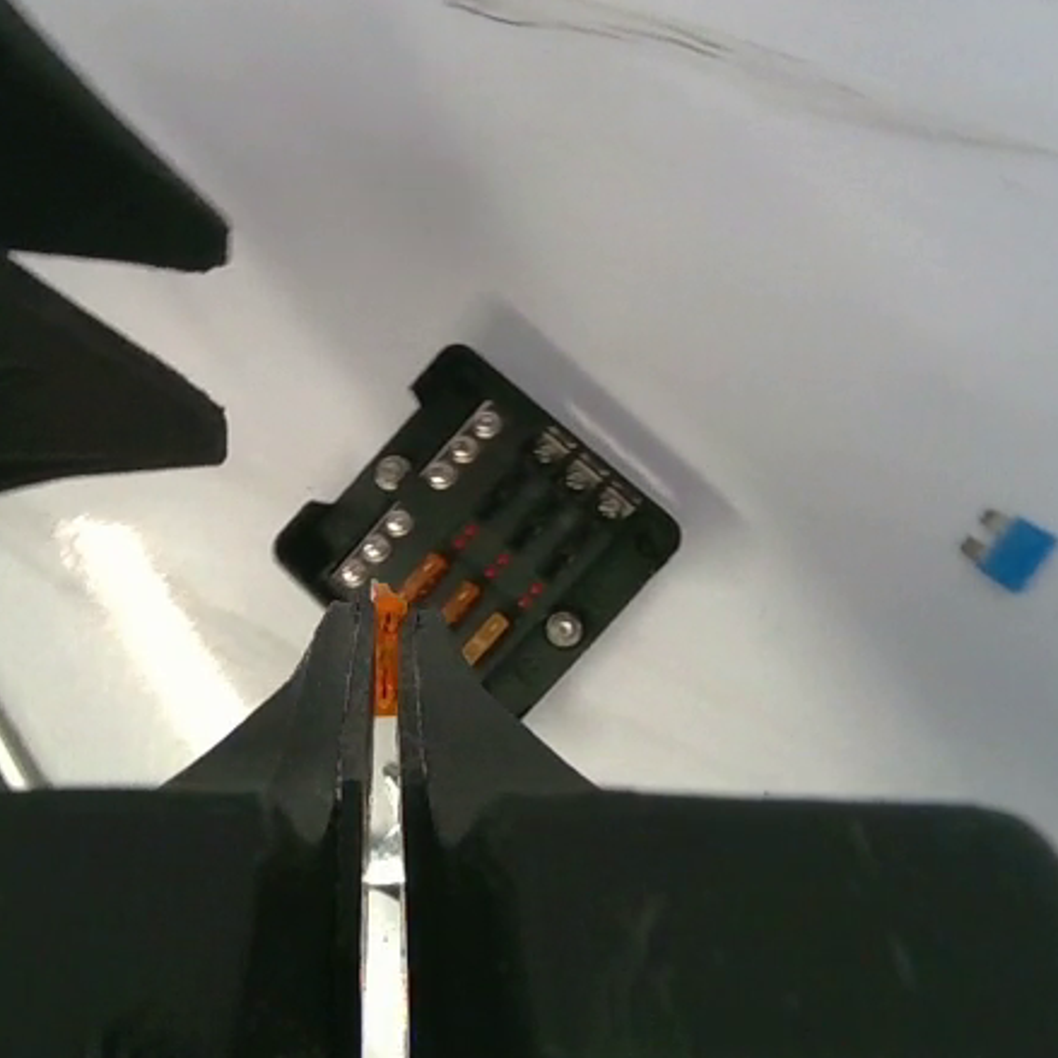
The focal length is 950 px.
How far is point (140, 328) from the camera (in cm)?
33.6
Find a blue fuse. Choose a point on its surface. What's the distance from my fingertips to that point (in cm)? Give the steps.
Where the fingertips would meet: pixel (368, 627), depth ~ 14.9 cm
Blue fuse: pixel (1011, 548), depth ~ 26.2 cm
Forward = object depth - fingertip depth = 26.2 - 14.9 = 11.3 cm
Right of the fingertips ~ 17.5 cm
Down from the fingertips ~ -0.8 cm
Straight-line distance = sqrt(forward**2 + right**2 + down**2) = sqrt(11.3**2 + 17.5**2 + (-0.8)**2) = 20.8 cm
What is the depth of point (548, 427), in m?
0.272
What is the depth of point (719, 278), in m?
0.291
